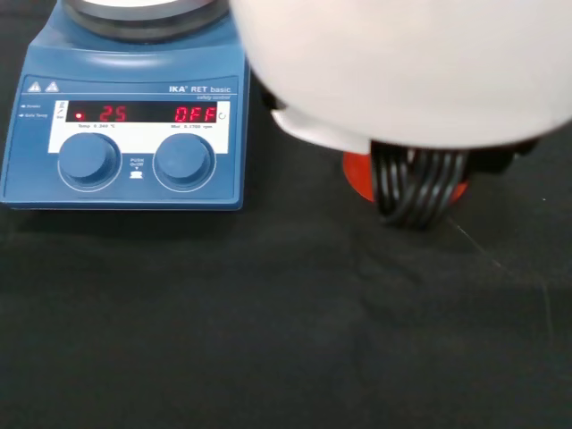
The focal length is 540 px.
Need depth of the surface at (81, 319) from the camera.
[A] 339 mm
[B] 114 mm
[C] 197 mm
A
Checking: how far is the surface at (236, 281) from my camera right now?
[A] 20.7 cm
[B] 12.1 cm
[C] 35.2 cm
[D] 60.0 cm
C
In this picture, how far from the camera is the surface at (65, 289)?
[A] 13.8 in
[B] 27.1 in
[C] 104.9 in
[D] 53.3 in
A
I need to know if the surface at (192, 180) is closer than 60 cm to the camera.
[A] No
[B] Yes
B
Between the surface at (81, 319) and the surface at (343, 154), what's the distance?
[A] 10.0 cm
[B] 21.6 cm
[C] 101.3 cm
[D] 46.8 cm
B
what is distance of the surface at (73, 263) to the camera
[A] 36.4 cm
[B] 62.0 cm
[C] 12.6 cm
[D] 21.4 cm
A
